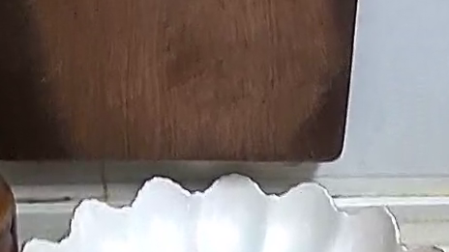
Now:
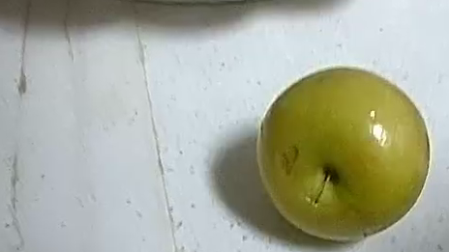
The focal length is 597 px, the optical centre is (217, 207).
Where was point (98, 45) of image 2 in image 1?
out of view
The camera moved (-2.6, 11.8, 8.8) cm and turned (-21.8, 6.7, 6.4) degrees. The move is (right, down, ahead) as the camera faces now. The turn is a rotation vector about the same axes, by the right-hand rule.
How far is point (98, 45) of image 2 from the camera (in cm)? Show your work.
Same point in image 1: out of view, so can't triangulate
Estimated depth ≈ 23.6 cm
